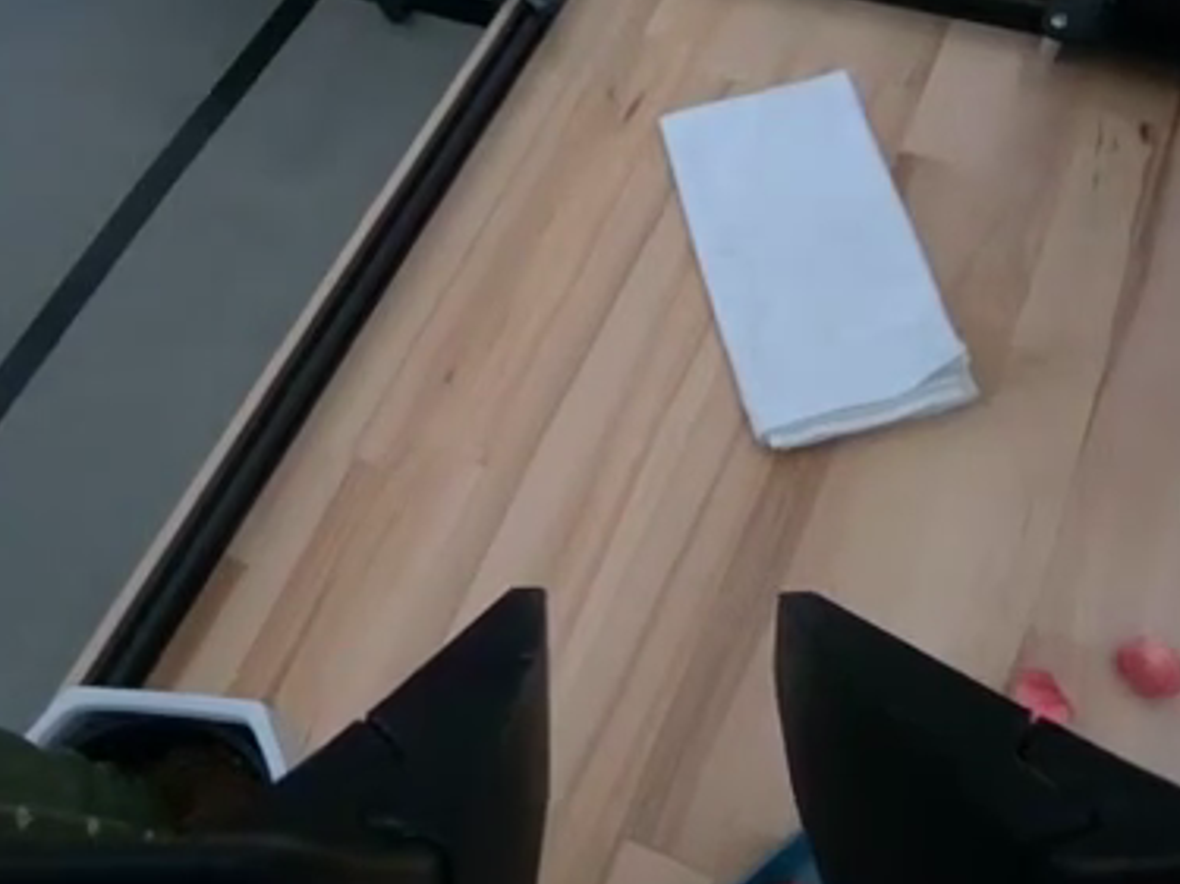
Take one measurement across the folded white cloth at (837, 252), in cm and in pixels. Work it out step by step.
True size ≈ 12.0 cm
Opposite edges: (705, 292), (913, 230)
Apparent size = √((913 − 705)² + (292 − 230)²) = 217 px
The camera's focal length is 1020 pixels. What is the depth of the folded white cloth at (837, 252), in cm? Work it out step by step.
Depth = focal length × true size ÷ apparent size = 1020 × 12.0 ÷ 217 = 56.4 cm
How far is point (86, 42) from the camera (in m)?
2.04
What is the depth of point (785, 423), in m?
0.52
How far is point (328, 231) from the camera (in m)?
1.75
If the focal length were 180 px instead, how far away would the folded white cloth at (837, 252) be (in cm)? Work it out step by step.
Depth = focal length × true size ÷ apparent size = 180 × 12.0 ÷ 217 = 10.0 cm
